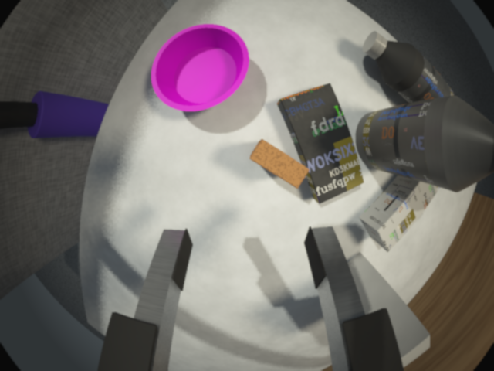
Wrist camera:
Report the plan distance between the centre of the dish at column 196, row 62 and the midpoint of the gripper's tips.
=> 0.133 m
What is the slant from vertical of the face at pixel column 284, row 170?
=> 90°
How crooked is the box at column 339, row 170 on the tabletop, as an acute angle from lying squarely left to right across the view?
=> 67°
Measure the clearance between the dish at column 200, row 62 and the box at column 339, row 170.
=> 0.036 m
